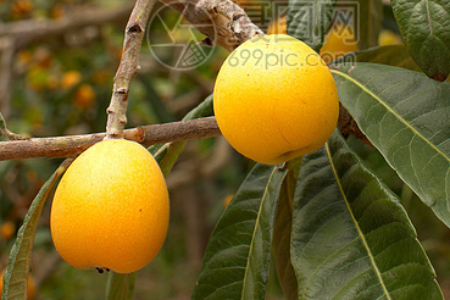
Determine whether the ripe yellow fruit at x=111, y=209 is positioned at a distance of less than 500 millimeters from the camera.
Yep.
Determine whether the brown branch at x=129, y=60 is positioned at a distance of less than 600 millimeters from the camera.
Yep.
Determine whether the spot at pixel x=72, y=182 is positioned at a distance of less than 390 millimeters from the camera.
Yep.
